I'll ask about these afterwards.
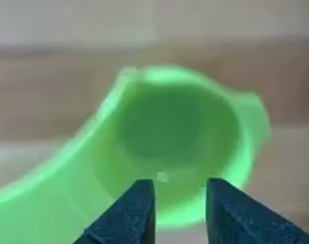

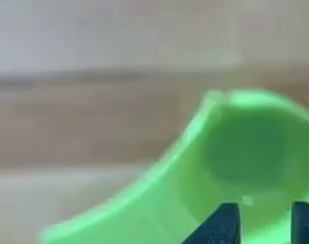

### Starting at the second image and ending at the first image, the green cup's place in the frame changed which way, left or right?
left

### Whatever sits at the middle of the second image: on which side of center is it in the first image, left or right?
left

